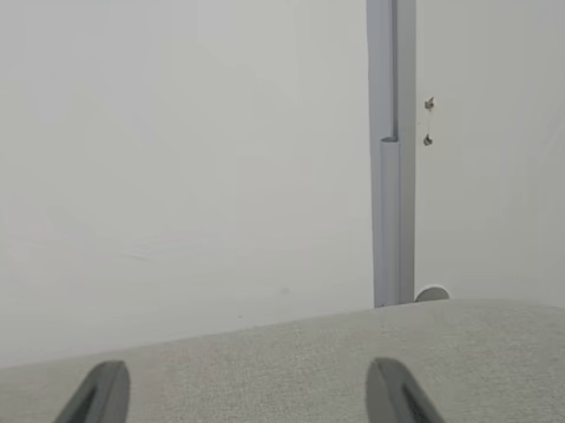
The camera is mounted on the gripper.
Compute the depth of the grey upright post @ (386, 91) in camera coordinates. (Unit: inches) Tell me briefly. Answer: Seen from the camera, the grey upright post @ (386, 91) lies at a depth of 25.5 in.
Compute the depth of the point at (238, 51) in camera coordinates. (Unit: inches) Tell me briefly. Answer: Seen from the camera, the point at (238, 51) lies at a depth of 23.2 in.
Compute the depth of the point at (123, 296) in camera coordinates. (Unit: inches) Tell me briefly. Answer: Seen from the camera, the point at (123, 296) lies at a depth of 24.4 in.
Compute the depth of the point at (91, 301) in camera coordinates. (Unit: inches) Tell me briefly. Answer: Seen from the camera, the point at (91, 301) lies at a depth of 24.2 in.
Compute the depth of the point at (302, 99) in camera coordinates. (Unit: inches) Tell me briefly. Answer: Seen from the camera, the point at (302, 99) lies at a depth of 24.1 in.
